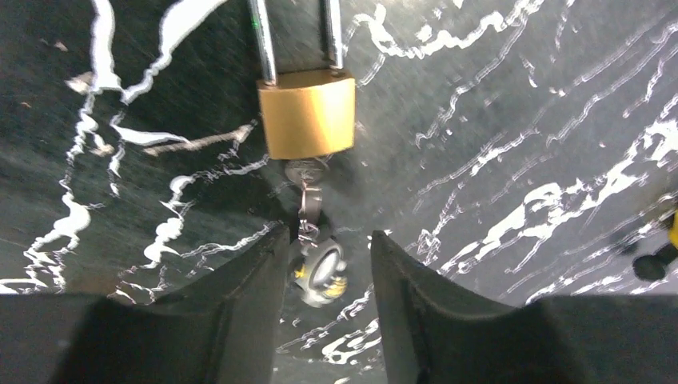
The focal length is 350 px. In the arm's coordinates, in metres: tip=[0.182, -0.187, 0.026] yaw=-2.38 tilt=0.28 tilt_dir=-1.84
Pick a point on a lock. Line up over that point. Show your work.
Lock: pixel (307, 98)
Going straight down, the gripper lands at: (321, 215)
Gap right in the picture ≈ -0.006 m
Gap up in the picture ≈ 0.065 m
Picture right, in the arm's axes = (cos(yaw), sin(yaw)) = (cos(-2.38), sin(-2.38)) = (-0.724, -0.690)
Picture up, in the arm's axes = (-sin(yaw), cos(yaw)) = (0.690, -0.724)
Move = gap right × picture right + gap up × picture up = -0.006 × (-0.724, -0.690) + 0.065 × (0.690, -0.724) = (0.049, -0.043) m
Goal = tip + move = (0.182, -0.187) + (0.049, -0.043) = (0.231, -0.230) m
Length of the move = √(0.049² + (-0.043)²) = 0.065 m
Lined up to begin with (within 0.02 m)? 0.065 ≥ 0.02, so no
